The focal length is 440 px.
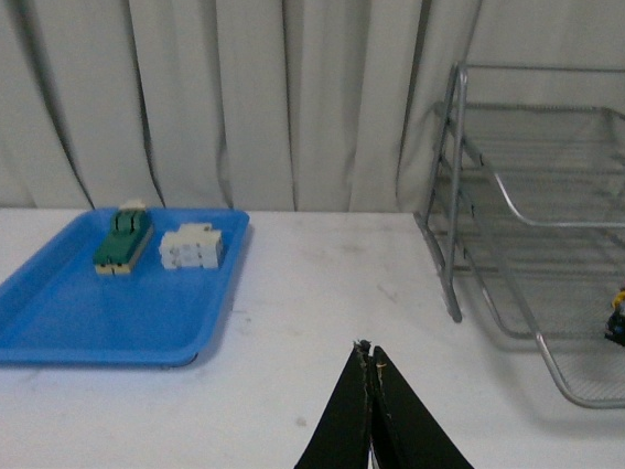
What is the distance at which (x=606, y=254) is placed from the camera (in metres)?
0.616

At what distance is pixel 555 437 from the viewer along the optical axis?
1.209 feet

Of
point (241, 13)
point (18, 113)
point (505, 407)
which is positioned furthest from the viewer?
point (18, 113)

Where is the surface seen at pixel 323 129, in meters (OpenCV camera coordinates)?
(0.017, -0.154, 0.655)

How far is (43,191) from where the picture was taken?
0.720m

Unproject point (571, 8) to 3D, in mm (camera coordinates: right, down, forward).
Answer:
(332, -289, 563)

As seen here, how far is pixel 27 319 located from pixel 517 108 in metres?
0.696

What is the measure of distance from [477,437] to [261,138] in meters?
0.483

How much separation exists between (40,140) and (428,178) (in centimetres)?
59.5

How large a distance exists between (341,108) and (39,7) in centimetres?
41.1

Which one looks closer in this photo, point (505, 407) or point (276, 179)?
point (505, 407)

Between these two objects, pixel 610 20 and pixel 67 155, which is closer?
pixel 610 20

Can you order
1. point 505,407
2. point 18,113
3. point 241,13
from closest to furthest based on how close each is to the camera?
point 505,407 < point 241,13 < point 18,113

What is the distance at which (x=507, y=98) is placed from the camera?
2.062 feet

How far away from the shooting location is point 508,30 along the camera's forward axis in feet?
1.900

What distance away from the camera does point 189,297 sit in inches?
21.19

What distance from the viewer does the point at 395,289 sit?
559 millimetres

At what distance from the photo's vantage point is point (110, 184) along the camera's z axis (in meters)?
0.713

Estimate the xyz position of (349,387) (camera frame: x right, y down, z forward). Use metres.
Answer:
(0.007, 0.029, 0.081)

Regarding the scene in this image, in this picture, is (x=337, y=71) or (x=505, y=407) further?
(x=337, y=71)

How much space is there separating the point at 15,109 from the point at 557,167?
0.806 meters

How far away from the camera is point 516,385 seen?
419 millimetres

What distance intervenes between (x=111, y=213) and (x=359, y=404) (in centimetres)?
69.5
